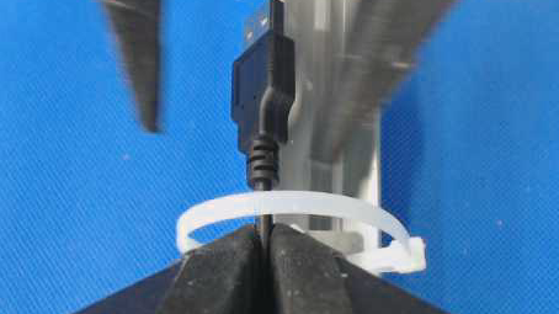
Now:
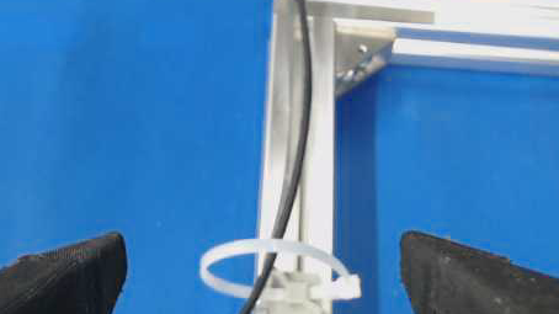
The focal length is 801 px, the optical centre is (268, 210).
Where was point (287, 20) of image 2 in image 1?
out of view
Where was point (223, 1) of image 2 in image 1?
out of view
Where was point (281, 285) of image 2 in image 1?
hidden
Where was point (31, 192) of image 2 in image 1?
out of view
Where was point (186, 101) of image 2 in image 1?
out of view
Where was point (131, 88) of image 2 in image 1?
out of view
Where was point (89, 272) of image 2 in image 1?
on the gripper
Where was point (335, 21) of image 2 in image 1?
out of view
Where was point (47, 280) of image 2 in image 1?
on the gripper
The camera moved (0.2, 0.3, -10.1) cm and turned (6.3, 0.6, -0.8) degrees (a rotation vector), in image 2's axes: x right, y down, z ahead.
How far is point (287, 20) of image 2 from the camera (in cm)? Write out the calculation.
Match in image 1: out of view, so can't triangulate
Estimated depth ≈ 37.2 cm
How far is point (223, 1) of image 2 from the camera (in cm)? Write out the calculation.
Match in image 1: out of view, so can't triangulate
Estimated depth ≈ 41.1 cm
